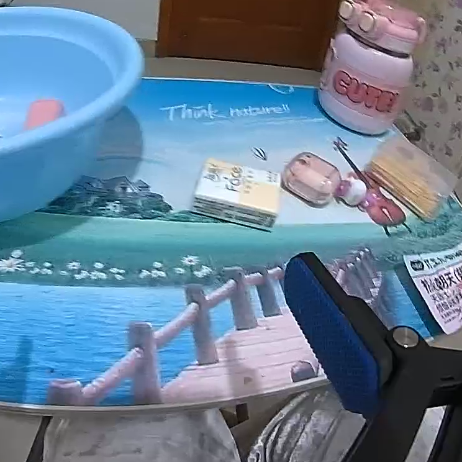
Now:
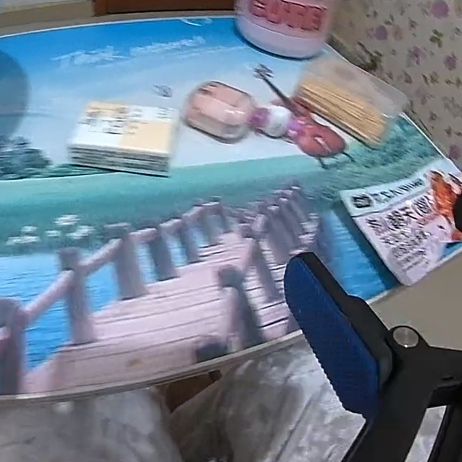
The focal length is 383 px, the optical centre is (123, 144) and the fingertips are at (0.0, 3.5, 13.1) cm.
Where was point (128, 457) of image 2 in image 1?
out of view
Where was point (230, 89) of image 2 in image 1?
[322, 161]
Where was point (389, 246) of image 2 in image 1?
[436, 302]
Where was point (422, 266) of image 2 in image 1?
[458, 320]
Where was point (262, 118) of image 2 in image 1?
[344, 189]
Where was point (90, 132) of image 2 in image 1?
[214, 187]
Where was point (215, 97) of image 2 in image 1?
[310, 167]
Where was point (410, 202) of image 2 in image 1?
[452, 269]
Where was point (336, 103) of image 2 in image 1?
[400, 180]
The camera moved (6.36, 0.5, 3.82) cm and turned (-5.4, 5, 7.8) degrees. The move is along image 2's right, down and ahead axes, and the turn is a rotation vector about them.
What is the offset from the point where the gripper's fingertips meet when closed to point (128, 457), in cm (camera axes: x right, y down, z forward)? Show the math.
In image 1: out of view, so can't triangulate
Depth ≈ 15.5 cm
Right of the camera ≈ 0.2 cm
Down from the camera ≈ 16.8 cm
Offset = (right, down, depth) - fingertips = (0.2, 16.8, 15.5) - (0.0, 3.5, 13.1) = (0.2, 13.3, 2.4) cm
Between the fingers? no
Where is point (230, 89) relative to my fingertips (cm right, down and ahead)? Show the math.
In image 1: (322, 161)
Lens distortion: too large to triangulate
Depth ≈ 26.9 cm
Right of the camera ≈ 7.7 cm
Down from the camera ≈ -4.1 cm
Offset = (right, down, depth) - fingertips = (7.7, -4.1, 26.9) - (0.0, 3.5, 13.1) = (7.7, -7.6, 13.8) cm
Between the fingers? no
